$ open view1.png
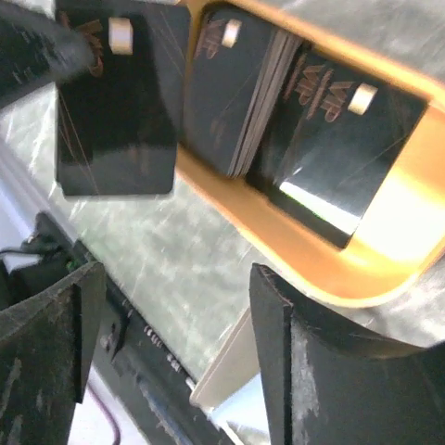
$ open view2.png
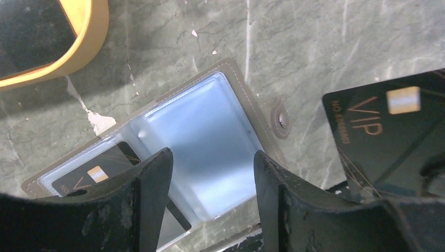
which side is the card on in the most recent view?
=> Left
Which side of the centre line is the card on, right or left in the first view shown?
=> Left
